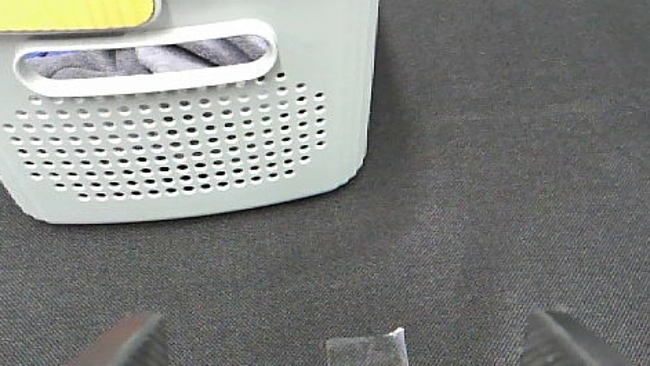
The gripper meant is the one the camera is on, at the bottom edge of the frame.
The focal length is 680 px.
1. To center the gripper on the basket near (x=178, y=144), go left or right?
Left
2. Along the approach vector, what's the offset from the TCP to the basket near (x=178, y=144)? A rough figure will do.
26 centimeters
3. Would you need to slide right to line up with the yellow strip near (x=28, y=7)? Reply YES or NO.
NO
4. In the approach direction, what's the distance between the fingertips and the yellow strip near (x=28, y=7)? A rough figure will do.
20 centimeters
